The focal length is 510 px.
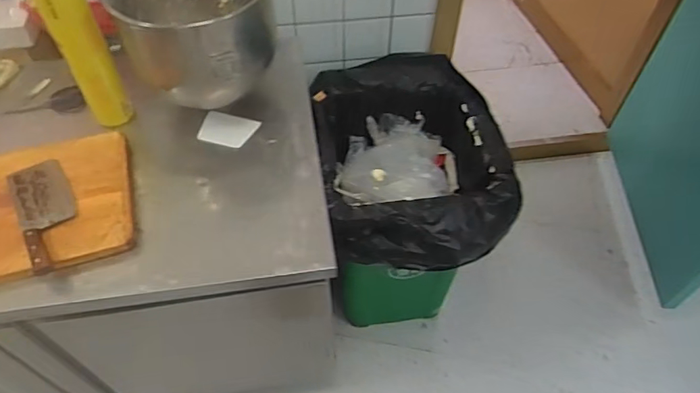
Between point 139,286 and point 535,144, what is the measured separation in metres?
1.725

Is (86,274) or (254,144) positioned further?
(254,144)

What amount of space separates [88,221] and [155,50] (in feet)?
1.238

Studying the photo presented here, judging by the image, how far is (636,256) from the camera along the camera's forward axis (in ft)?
5.779

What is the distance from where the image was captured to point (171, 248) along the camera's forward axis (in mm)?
1032

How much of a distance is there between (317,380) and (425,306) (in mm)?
414

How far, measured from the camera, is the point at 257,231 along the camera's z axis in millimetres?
1003

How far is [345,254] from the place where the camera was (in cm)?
121.4

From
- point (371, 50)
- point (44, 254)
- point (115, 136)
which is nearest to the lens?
point (44, 254)

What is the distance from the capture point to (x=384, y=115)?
142.5cm

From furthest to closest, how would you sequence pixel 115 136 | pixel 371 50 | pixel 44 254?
pixel 371 50 → pixel 115 136 → pixel 44 254

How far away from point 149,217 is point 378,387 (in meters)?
0.890

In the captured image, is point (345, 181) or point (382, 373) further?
point (382, 373)

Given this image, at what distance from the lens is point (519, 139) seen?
7.482ft

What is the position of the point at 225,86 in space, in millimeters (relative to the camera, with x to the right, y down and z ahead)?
(-271, -238, 1112)

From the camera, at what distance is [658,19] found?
1.765 metres

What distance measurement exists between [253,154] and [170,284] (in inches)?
13.47

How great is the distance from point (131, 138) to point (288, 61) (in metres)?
0.426

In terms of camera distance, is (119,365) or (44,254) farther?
(119,365)

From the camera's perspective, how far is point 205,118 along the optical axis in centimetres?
122.9

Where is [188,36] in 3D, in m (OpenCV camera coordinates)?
(-0.320, -0.318, 1.016)

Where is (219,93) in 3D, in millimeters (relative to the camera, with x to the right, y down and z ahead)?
(-290, -229, 1137)

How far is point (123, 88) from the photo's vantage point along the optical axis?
4.071 feet
